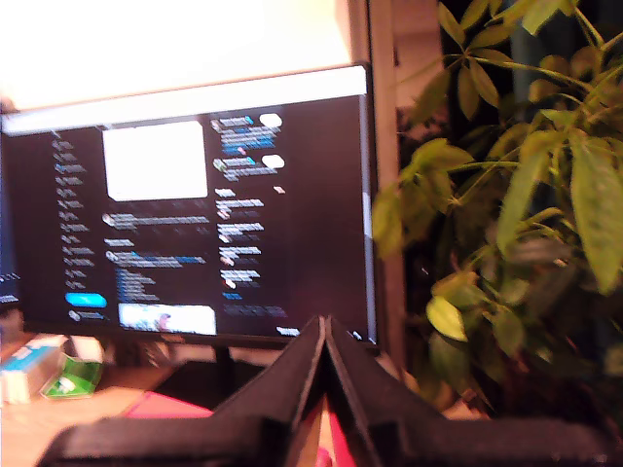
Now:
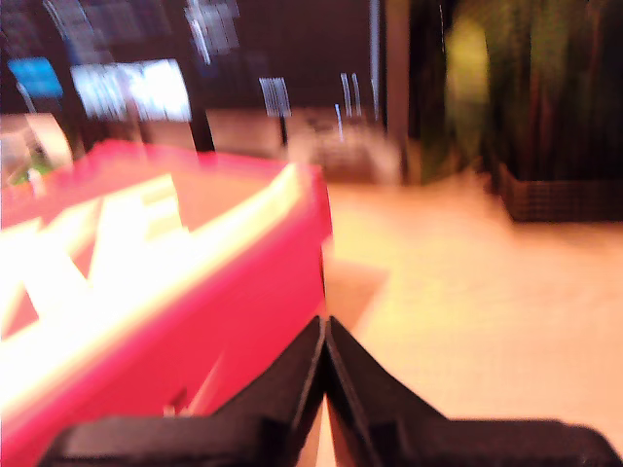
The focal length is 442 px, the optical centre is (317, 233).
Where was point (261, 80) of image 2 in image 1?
[278, 327]
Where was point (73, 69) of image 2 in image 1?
[121, 305]
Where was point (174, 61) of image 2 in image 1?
[208, 307]
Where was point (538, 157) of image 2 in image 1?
[518, 400]
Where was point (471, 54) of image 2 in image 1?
[448, 327]
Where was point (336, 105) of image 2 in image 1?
hidden
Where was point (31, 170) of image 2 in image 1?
[63, 380]
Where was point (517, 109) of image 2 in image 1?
[492, 367]
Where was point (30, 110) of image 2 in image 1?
[77, 333]
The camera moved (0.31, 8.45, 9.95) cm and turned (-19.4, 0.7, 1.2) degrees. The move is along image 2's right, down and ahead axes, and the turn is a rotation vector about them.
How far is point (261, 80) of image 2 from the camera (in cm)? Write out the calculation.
Match in image 1: (278, 327)
Lens distortion: small
With the camera's turn undone = (278, 327) rotated by (19.4, -0.7, -1.2) degrees = (273, 177)
Parallax in y = 177 - 80 = 97 px
Pixels from centre = 177 - 233 = -56 px
Depth = (focal length · move down - pixels from centre · move ahead) / parallax = (442 · 8.45 - (-56) · 9.95) / 97 = (3734.9 - (-557.2)) / 97 = 4292.1 / 97 = 44.2 cm
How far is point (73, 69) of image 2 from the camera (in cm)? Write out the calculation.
Match in image 1: (121, 305)
Lens distortion: small
With the camera's turn undone = (121, 305) rotated by (19.4, -0.7, -1.2) degrees = (114, 158)
Parallax in y = 158 - 69 = 89 px
Pixels from centre = 158 - 233 = -75 px
Depth = (focal length · move down - pixels from centre · move ahead) / parallax = (442 · 8.45 - (-75) · 9.95) / 89 = (3734.9 - (-746.25)) / 89 = 4481.15 / 89 = 50.3 cm
